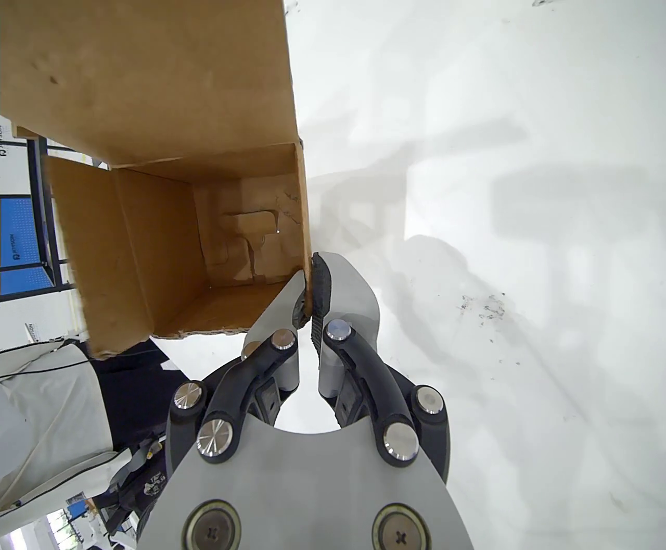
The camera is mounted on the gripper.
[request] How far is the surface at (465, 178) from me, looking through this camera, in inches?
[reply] Approx. 5.5 in
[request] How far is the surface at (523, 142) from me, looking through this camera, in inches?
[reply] Approx. 4.8 in
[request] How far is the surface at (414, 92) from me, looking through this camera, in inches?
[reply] Approx. 5.8 in
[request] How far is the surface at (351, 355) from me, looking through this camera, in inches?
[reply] Approx. 2.8 in
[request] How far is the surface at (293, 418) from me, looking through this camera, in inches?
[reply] Approx. 10.3 in
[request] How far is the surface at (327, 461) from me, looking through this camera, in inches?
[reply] Approx. 2.0 in
